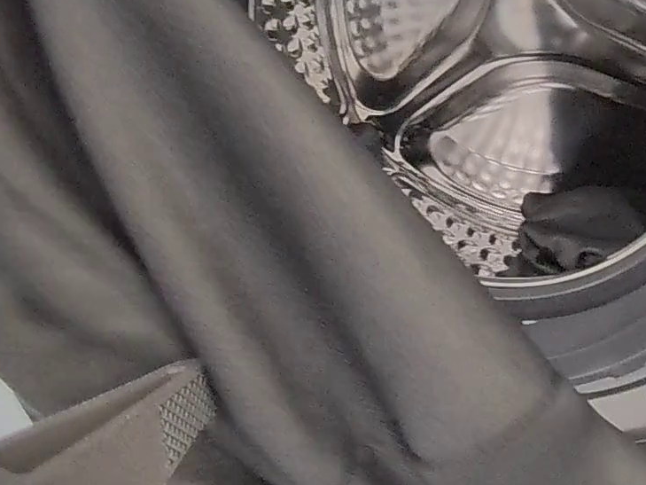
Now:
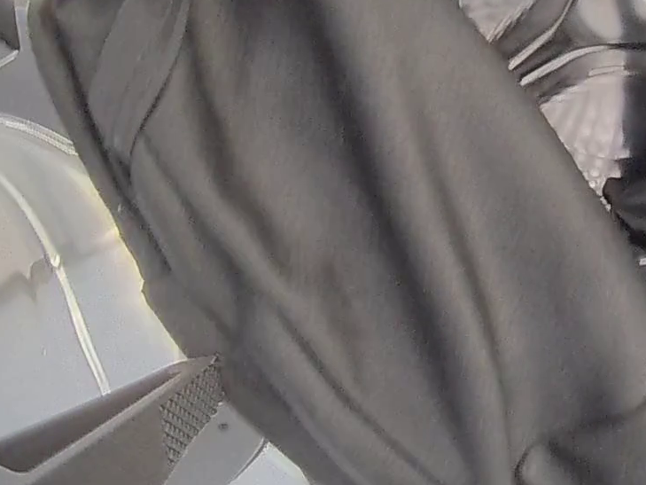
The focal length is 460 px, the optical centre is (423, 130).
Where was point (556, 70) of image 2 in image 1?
[476, 82]
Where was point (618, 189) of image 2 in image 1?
[534, 205]
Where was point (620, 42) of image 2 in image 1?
[539, 53]
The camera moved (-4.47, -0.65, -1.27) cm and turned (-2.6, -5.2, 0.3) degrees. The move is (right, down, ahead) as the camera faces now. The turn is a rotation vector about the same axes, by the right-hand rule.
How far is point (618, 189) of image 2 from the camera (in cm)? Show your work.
Match in image 1: (534, 205)
Lens distortion: too large to triangulate
Depth ≈ 39.8 cm
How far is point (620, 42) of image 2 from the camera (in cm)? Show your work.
Match in image 1: (539, 53)
Lens distortion: too large to triangulate
Depth ≈ 43.7 cm
